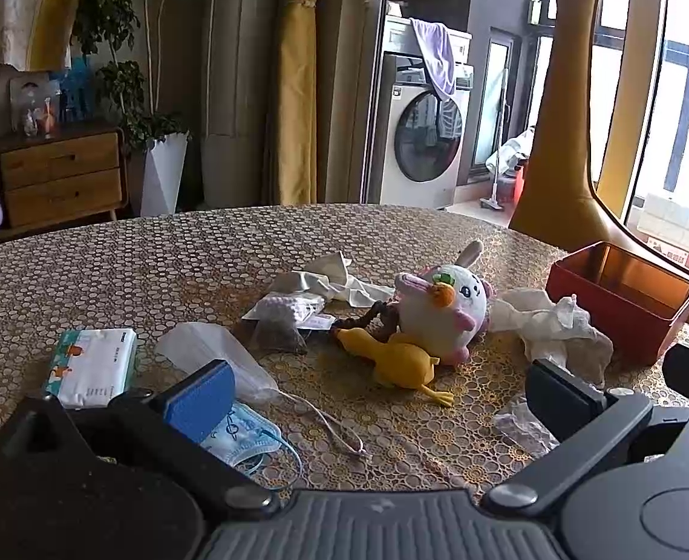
**Using depth, how far is the empty red box located at (x=622, y=299) from the white plush bunny located at (x=446, y=312)?**
225 mm.

**Please tell me the depth of the tissue pack located at (x=92, y=358) as seen from the camera.**
368 mm.

**I'm trying to figure out if the point at (x=194, y=225) or the round table located at (x=83, y=275) is closer to the camera. Which?**
The round table located at (x=83, y=275).

**Need depth of the point at (x=154, y=39) from the camera.**
1546 mm.

**What's the distance from my viewpoint to the empty red box located at (x=622, y=299)?**
447 mm.

